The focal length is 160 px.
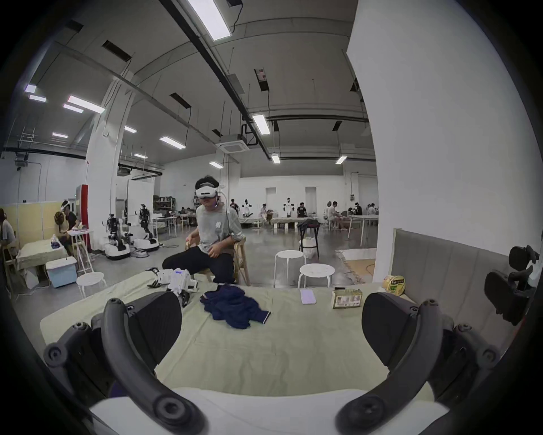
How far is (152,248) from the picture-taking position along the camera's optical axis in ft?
10.643

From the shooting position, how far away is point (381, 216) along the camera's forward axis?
4.116 feet

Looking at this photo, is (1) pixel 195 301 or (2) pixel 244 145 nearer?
(1) pixel 195 301

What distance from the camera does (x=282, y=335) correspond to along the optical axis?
21.37 inches

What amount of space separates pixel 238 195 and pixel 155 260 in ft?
21.500

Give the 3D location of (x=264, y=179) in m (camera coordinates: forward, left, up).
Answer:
(8.718, 0.399, 2.153)

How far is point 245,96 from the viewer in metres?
5.000

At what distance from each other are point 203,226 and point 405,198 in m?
1.651

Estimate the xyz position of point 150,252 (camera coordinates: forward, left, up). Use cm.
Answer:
(316.6, 296.6, -83.3)

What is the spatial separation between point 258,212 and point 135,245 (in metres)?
6.318

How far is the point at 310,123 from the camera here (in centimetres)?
699.4

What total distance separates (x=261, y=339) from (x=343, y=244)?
13.680 feet

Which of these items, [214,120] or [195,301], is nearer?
[195,301]

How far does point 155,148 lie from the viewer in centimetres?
770.9

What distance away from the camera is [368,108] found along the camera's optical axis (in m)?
1.200

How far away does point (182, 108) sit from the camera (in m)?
5.032

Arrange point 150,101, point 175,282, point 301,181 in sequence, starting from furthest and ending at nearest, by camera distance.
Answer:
point 301,181 > point 150,101 > point 175,282

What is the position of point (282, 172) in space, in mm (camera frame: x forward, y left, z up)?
(8667, -585, 2500)

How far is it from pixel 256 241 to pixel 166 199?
7.934 metres

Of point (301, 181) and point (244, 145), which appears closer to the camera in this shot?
point (244, 145)

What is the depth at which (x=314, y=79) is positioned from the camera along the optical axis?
3928 mm

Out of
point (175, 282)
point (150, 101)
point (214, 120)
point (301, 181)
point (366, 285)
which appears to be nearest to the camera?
point (175, 282)

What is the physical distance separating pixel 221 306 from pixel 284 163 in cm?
875.8
